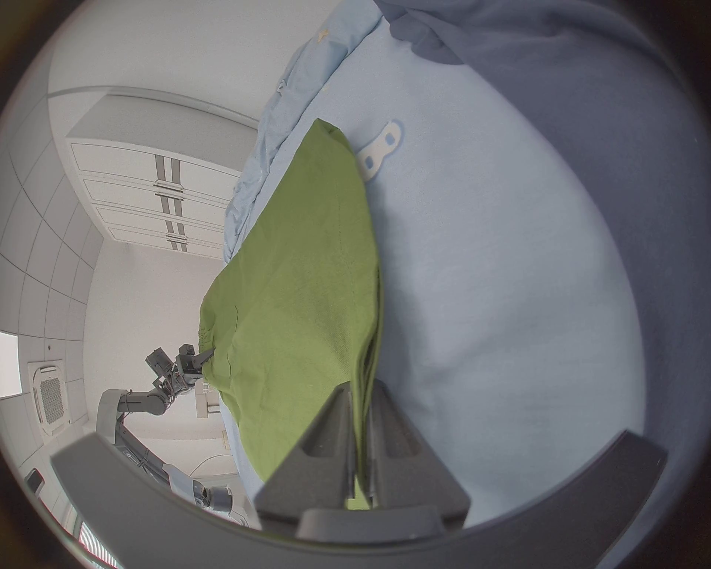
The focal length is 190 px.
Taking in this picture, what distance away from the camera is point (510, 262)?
4.7 centimetres

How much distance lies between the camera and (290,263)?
0.145 metres

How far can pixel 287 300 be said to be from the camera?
5.50 inches

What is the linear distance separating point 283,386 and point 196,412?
3.785 m

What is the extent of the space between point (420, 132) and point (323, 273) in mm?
94

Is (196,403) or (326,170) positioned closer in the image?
(326,170)

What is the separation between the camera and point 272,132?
0.365 meters

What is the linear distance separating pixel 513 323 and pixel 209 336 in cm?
49.8

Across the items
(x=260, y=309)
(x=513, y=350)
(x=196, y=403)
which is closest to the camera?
(x=513, y=350)

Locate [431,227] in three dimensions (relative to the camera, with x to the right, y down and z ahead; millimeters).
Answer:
(30, -23, 70)

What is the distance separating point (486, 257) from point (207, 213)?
74.75 inches

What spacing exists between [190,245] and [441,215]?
8.383 feet

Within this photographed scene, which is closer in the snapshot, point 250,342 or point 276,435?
point 276,435

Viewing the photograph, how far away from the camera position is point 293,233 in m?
0.149

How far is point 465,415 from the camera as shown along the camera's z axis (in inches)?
1.90

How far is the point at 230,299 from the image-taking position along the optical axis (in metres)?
0.284

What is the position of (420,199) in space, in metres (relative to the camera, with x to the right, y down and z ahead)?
(0.028, -0.036, 0.075)

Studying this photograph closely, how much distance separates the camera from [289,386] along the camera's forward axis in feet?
0.417

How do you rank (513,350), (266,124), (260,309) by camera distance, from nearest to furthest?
1. (513,350)
2. (260,309)
3. (266,124)

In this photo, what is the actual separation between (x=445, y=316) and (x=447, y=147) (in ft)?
0.230

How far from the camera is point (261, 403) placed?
0.494 ft

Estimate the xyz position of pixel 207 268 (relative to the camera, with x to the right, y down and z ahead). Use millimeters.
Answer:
(-2179, -250, 2402)

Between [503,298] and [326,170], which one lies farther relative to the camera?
[326,170]
